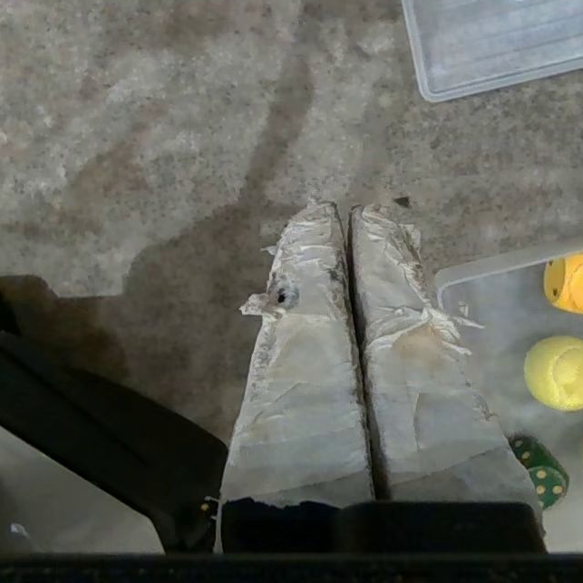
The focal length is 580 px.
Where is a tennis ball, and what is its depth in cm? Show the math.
Position in the image: (563, 359)
Edges: (564, 336), (564, 410)
Size in pixels = 410 - 336 = 74 px
Actual size ≈ 6.3 cm
Depth = focal length × actual size / size in pixels = 580 × 6.3 / 74 = 49.4 cm
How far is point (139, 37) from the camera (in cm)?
51.4
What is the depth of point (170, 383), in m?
0.579
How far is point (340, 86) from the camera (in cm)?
51.1
